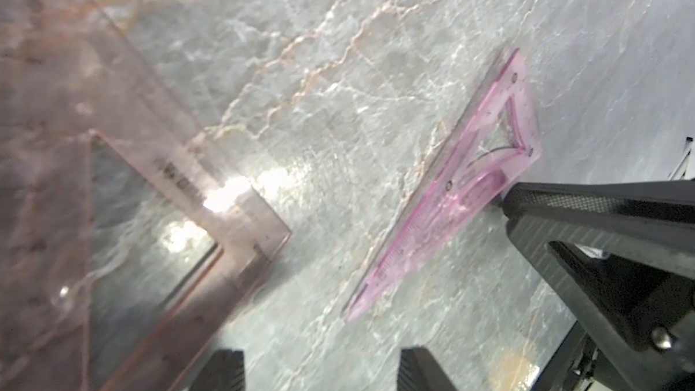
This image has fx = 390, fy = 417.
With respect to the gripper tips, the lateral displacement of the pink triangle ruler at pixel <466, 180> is 6 cm to the right.
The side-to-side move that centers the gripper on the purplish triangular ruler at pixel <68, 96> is 4 cm to the left.
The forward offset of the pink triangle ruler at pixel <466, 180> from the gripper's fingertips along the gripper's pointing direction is 7 cm.
